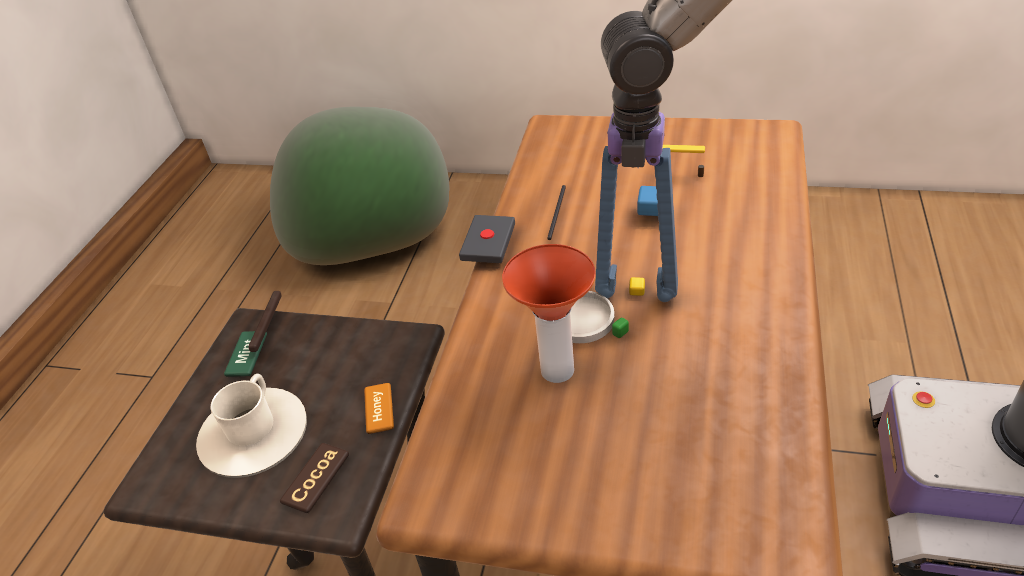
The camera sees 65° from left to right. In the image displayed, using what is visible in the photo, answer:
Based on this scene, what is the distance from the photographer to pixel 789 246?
141.0 cm

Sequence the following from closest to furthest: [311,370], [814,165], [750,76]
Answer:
[311,370]
[750,76]
[814,165]

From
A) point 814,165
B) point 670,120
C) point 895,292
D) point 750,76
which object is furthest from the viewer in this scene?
point 814,165

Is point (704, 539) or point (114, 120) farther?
point (114, 120)

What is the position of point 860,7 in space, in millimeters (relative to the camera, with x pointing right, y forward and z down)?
(1047, 2406, -843)

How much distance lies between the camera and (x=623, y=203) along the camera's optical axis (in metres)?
1.551

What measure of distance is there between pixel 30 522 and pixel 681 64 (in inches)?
92.19

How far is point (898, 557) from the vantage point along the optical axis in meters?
1.707

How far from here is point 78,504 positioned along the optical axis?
2142 millimetres

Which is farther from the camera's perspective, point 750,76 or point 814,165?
point 814,165

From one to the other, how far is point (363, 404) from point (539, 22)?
1642mm

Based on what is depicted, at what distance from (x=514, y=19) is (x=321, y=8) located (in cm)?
68.8

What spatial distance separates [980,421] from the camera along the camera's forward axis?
1.770 m

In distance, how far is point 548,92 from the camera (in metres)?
2.822

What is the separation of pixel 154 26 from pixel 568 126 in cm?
198.8

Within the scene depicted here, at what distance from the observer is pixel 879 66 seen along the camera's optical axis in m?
2.514

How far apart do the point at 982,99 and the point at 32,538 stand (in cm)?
302.3

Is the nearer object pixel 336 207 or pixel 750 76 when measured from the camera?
pixel 336 207

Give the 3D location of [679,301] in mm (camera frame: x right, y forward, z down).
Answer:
(279, 1335, 23)

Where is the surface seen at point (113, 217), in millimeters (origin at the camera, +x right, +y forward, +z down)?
(-1462, 2938, -259)

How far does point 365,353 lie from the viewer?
5.205 ft

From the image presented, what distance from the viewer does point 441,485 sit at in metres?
1.112

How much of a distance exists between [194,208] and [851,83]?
243.1cm
